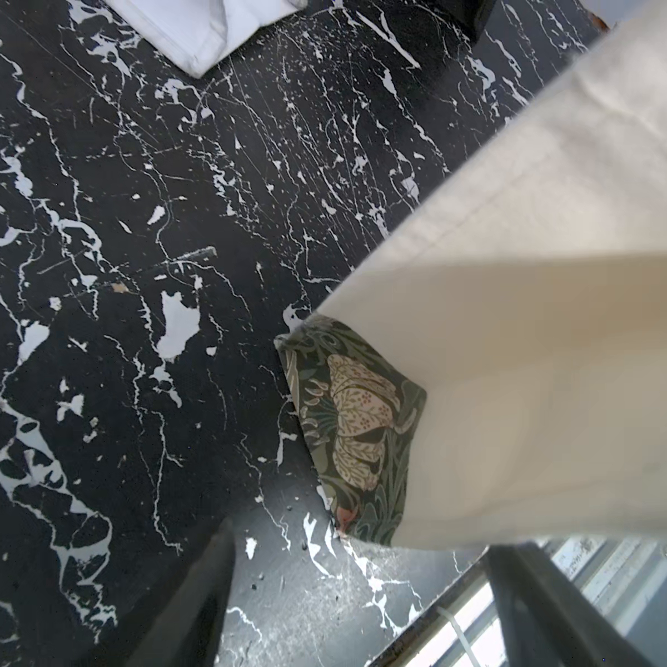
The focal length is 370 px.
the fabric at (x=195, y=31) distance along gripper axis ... 28.2 cm
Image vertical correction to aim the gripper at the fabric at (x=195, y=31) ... up
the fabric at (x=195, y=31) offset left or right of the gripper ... 12.6 cm left
